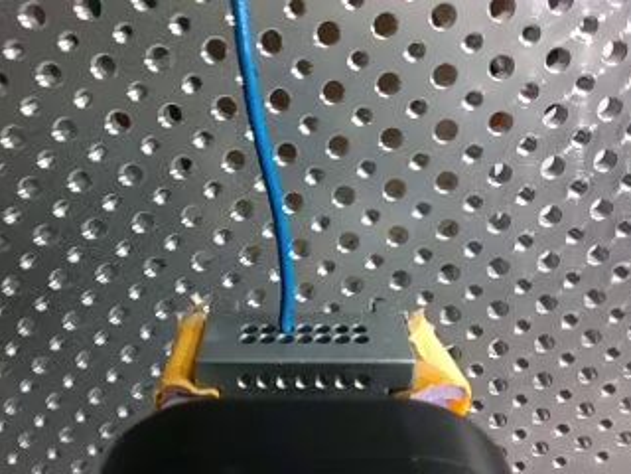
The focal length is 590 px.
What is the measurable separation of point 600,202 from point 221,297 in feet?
0.525

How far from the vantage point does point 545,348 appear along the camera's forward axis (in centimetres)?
26.7

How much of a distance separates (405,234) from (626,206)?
0.087 metres

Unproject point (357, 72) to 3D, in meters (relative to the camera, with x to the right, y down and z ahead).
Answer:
(0.015, -0.059, 0.217)

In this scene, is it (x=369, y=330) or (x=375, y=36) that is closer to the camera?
(x=369, y=330)

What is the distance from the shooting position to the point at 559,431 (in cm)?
28.7

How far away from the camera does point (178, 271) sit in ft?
0.803

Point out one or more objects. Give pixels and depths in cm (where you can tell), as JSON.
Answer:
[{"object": "perforated metal table", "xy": [511, 198], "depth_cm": 23.7}, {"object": "black perforated connector", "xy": [306, 368], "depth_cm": 10.8}, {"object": "thin blue cable", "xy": [267, 166]}]

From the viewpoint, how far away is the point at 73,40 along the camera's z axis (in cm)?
21.2

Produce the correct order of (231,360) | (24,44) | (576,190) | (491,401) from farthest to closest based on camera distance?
1. (491,401)
2. (576,190)
3. (24,44)
4. (231,360)

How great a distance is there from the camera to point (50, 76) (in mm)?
217

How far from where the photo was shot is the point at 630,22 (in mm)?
214

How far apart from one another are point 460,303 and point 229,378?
0.165 meters

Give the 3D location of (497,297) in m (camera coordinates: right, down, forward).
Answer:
(0.077, 0.026, 0.255)

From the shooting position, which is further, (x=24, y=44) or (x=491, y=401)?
(x=491, y=401)

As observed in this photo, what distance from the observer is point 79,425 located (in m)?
0.274

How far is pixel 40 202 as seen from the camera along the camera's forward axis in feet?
0.757

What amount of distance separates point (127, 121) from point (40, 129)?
0.032 meters
